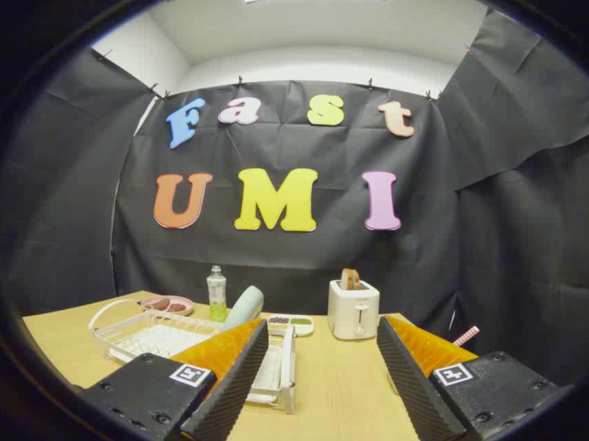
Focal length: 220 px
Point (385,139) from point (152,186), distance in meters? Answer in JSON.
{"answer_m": 1.189}

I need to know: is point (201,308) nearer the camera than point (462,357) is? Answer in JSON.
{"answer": false}

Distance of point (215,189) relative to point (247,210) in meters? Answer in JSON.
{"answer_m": 0.191}

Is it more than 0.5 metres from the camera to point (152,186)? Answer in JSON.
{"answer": true}

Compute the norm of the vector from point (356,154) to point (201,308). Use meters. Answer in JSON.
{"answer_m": 0.998}

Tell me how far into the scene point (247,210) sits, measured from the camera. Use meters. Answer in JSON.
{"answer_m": 0.919}

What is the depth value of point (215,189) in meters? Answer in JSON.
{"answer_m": 0.936}

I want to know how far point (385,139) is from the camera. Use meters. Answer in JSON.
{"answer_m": 0.931}

